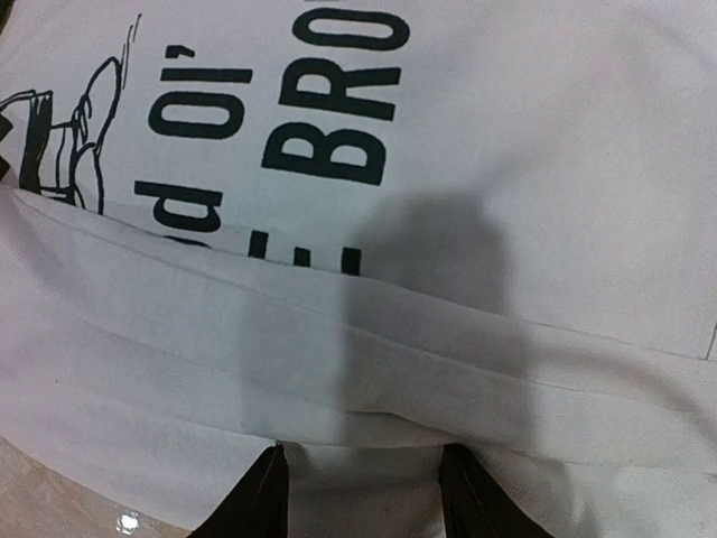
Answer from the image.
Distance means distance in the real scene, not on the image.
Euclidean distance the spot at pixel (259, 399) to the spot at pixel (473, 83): 9.9 centimetres
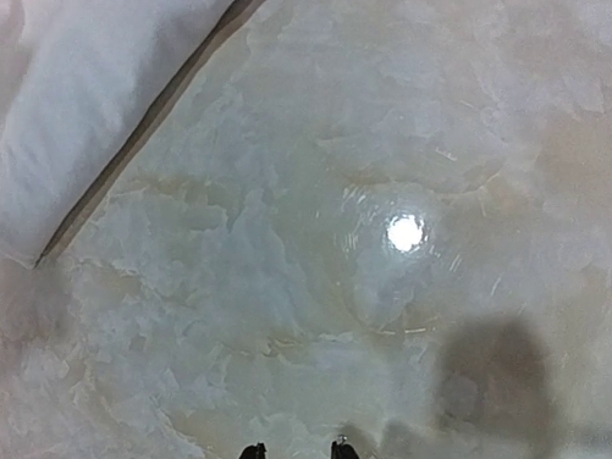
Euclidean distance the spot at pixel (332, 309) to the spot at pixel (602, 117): 13.5 centimetres
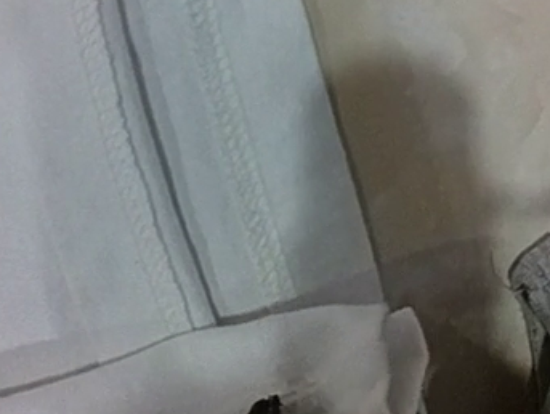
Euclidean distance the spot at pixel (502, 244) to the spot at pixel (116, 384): 9.6 centimetres
